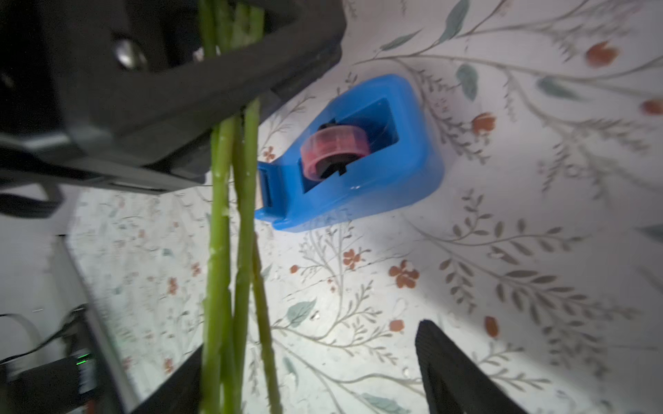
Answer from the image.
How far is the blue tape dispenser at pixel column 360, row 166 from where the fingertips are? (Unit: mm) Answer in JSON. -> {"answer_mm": 71}
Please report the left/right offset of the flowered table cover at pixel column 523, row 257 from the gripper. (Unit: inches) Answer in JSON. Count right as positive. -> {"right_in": 3.8}
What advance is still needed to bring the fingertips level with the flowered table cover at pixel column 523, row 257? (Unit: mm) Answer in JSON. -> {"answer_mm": 31}
